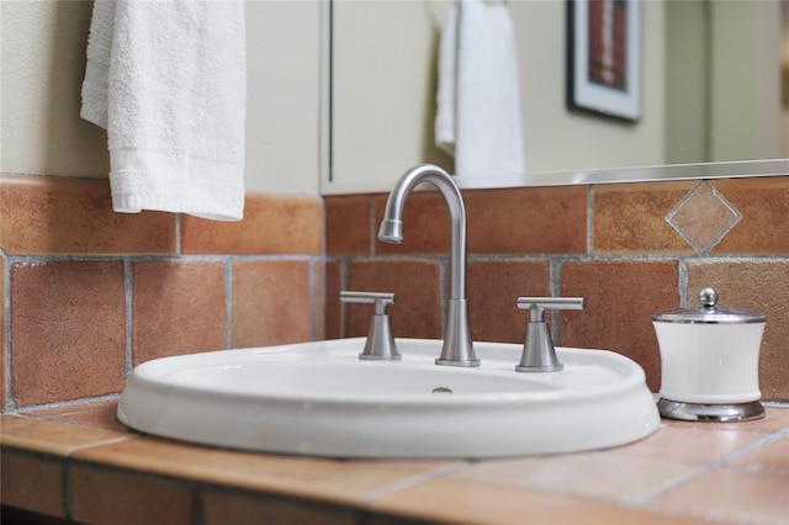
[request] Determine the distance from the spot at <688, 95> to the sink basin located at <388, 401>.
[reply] 0.67 m
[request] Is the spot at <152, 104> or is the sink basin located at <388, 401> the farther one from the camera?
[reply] the spot at <152, 104>
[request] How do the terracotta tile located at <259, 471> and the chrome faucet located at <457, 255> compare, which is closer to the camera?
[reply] the terracotta tile
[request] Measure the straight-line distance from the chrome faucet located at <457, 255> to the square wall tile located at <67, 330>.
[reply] 0.45 m
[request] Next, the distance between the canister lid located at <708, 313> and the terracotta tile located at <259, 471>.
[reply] 0.54 m
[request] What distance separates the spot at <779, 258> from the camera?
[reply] 1.63 m
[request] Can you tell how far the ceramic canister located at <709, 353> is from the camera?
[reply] 1.52 m
